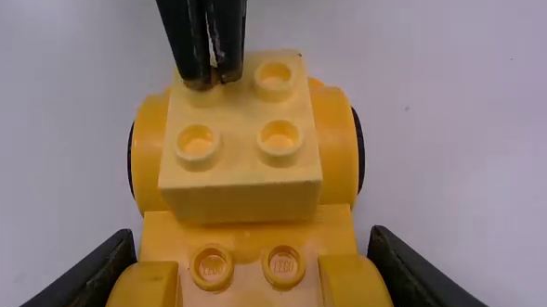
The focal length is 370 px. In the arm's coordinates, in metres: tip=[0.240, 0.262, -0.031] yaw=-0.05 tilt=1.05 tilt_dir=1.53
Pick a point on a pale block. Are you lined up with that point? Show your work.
Pale block: at (241, 204)
Spot straight below the gripper: (253, 249)
Gap right in the image ≈ -0.001 m
Gap up in the image ≈ 0.003 m
Image right, in the arm's axes = (cos(yaw), sin(yaw)) = (cos(-0.05), sin(-0.05)) = (0.999, -0.050)
Image up, in the arm's axes = (-sin(yaw), cos(yaw)) = (0.050, 0.999)
Move = gap right × image right + gap up × image up = -0.001 × (0.999, -0.050) + 0.003 × (0.050, 0.999) = (-0.001, 0.003) m
Goal = tip + move = (0.240, 0.262) + (-0.001, 0.003) = (0.239, 0.265) m
Length of the move = √((-0.001)² + 0.003²) = 0.003 m
Lined up (within 0.02 m)? 0.003 < 0.02, so yes
